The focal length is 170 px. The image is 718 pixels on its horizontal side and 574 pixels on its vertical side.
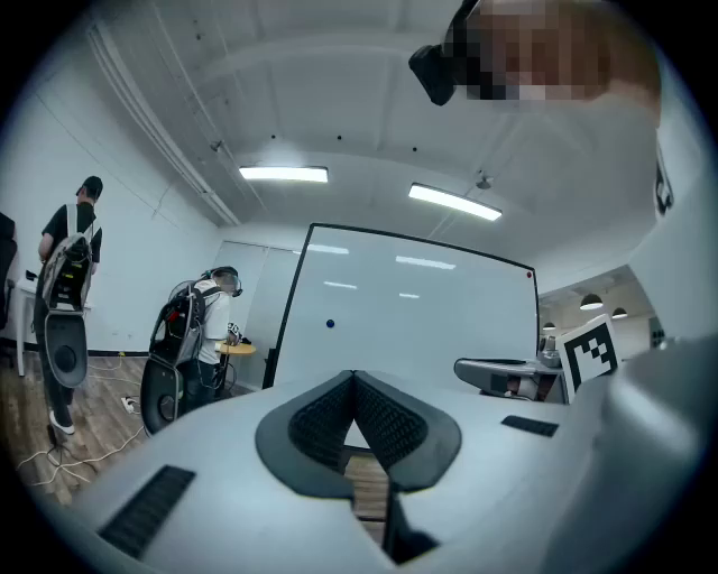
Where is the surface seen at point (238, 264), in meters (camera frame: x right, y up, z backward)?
(-2.151, 0.404, -2.659)

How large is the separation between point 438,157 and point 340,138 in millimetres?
1455

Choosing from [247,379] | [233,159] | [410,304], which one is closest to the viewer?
[410,304]

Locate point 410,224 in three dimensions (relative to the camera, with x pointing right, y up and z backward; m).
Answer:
(1.039, 1.247, -3.222)

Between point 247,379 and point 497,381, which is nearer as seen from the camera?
point 497,381

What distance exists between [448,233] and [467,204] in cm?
158.0

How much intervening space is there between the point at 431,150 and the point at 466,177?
72.0 centimetres

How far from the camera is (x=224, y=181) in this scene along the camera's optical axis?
2.292 m

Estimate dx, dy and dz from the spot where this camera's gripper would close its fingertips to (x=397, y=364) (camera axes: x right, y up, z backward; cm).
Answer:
(13.1, -22.6, -45.2)

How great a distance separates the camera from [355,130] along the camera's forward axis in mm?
1867

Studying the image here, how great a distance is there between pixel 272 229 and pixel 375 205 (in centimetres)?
198.2

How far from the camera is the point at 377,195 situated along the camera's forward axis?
109.11 inches

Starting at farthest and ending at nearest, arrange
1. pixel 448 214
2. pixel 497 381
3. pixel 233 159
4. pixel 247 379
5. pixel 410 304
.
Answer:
pixel 448 214 → pixel 247 379 → pixel 233 159 → pixel 410 304 → pixel 497 381

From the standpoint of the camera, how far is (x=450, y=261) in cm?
67.1

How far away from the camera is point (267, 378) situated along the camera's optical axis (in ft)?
1.728

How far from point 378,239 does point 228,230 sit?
360.0 cm

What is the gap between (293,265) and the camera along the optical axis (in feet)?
8.802

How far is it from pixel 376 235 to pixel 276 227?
2.862 meters

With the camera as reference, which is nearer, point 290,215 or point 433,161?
point 433,161

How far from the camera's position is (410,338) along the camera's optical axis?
58.8 cm

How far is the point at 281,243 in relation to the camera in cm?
280.1

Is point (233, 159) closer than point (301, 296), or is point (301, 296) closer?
point (301, 296)

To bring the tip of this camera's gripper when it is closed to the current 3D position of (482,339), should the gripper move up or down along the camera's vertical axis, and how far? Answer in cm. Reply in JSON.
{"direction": "down", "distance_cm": 15.9}

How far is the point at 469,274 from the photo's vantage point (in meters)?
0.655

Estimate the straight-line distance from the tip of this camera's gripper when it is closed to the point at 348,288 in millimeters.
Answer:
538

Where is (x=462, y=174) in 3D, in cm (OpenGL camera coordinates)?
(162.9, 175.8, -211.7)

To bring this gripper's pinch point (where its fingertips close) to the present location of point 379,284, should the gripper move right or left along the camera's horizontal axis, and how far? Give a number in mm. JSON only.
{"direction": "right", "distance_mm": 74}
